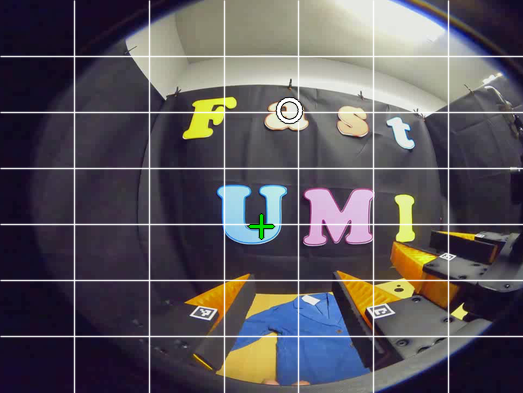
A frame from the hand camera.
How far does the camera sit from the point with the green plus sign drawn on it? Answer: 79.9 cm
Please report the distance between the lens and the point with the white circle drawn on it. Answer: 81.6 cm
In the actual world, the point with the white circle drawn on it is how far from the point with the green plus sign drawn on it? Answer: 69.3 cm
